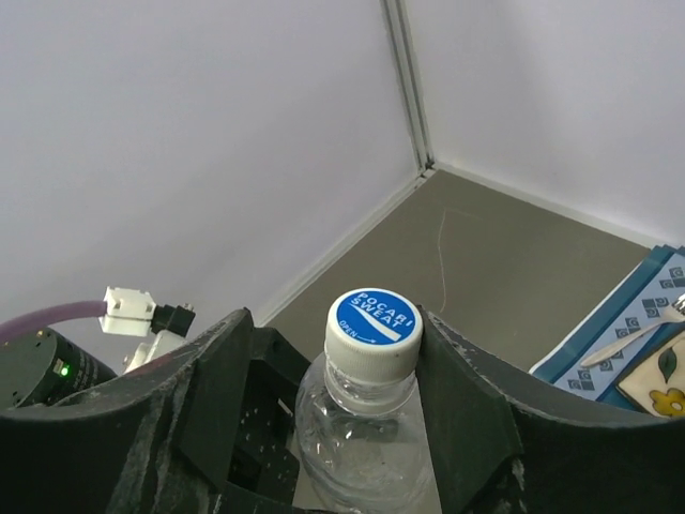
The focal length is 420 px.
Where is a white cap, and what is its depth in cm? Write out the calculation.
Pixel: (375, 327)
Endpoints: (366, 383), (380, 289)
Size in pixels = √((380 − 366)² + (383 − 289)²) = 95 px
True size ≈ 2.9 cm
Distance = focal length × true size ÷ size in pixels = 420 × 2.9 ÷ 95 = 12.8 cm
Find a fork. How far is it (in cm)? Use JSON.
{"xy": [674, 313], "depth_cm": 55.2}
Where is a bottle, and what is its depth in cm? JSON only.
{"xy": [360, 428], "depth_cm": 14.6}
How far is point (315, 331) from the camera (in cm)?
72.3
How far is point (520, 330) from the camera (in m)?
0.611
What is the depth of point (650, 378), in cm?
50.3
